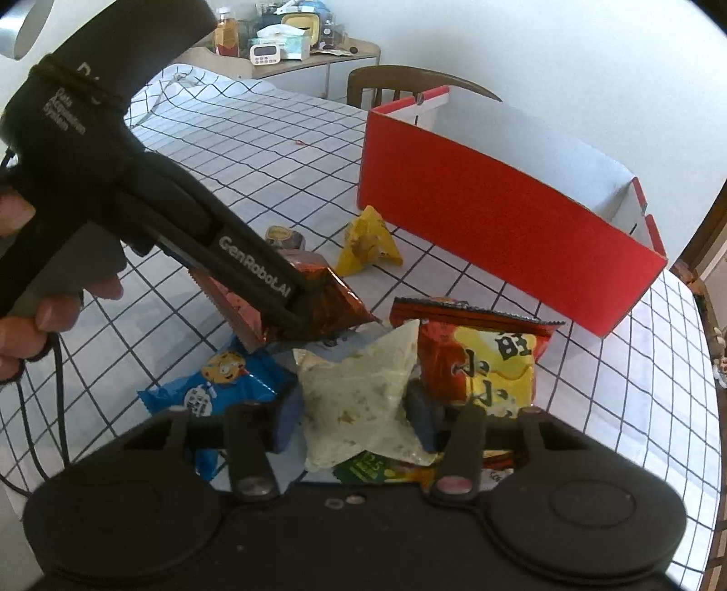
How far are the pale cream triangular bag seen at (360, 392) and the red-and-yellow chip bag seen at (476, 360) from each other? 6.0cm
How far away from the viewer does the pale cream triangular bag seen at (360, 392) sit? 14.7cm
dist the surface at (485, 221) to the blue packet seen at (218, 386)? 23.7cm
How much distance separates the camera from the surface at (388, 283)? 28.1cm
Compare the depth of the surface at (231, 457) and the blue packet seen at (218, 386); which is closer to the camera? the surface at (231, 457)
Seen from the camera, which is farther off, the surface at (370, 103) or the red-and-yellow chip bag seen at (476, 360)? the surface at (370, 103)
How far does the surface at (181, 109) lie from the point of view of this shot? 53.2cm
